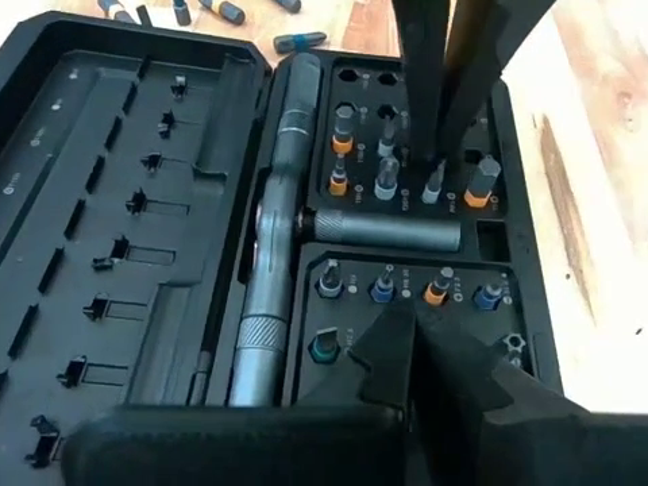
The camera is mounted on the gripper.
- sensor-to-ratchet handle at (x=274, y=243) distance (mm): 127
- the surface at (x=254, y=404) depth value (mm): 107
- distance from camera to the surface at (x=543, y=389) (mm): 60
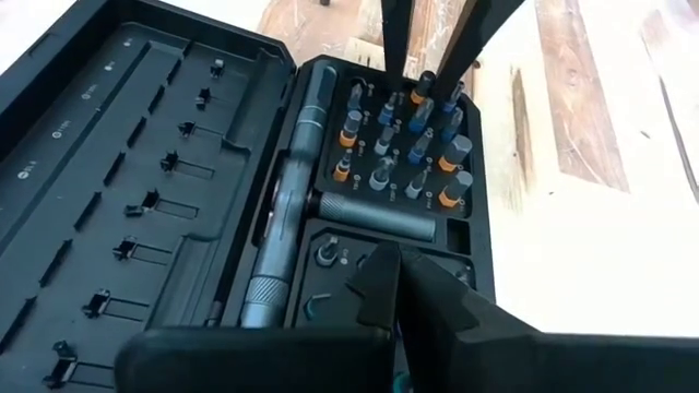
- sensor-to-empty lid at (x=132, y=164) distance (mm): 128
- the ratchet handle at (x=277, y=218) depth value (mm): 118
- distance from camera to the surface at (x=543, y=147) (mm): 199
